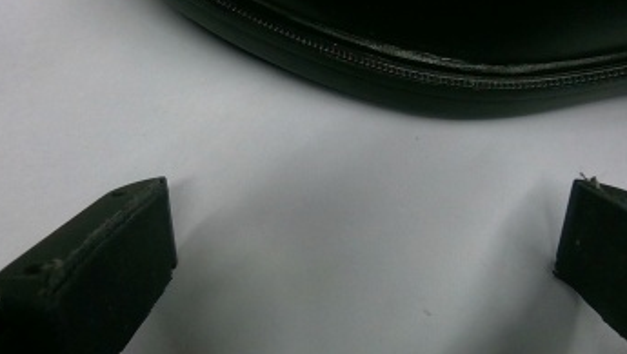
Operator: Estimate how far from the lens point (335, 126) is. Give it in cm.
Robot: About 12.0 cm
Operator: How far apart, point to point, are point (328, 329) and point (551, 253)? Give it in cm.
Robot: About 6.1 cm
Operator: nearer the camera? point (133, 73) or point (328, 329)
Robot: Point (328, 329)
Operator: Are the camera and point (306, 149) separated by more than 20 cm?
Robot: Nope
Operator: Depth to point (551, 253), please. Give it in cm.
Robot: About 10.0 cm
Operator: the depth at point (462, 216)? Give it in cm.
Robot: About 10.7 cm
Operator: what is distance of point (375, 55) to the camera
Give it in cm.
Robot: About 10.6 cm
Operator: How much distance lies between point (306, 149) and point (133, 73), point to point? Give it in cm.
Robot: About 6.4 cm
